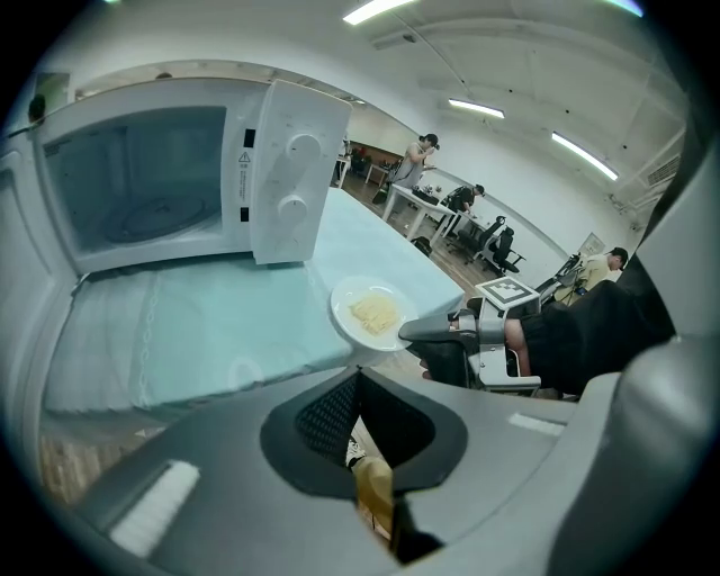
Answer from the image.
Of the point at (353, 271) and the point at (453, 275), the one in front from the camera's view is the point at (353, 271).
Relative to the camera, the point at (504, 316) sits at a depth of 0.156m.
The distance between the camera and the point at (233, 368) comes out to 0.143m.
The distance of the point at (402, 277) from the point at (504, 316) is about 0.243m.
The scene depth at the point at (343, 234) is 0.447m.
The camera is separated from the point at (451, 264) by 2.609m.
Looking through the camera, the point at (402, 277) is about 0.384m away.
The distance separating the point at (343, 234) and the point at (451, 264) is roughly 2.699m.
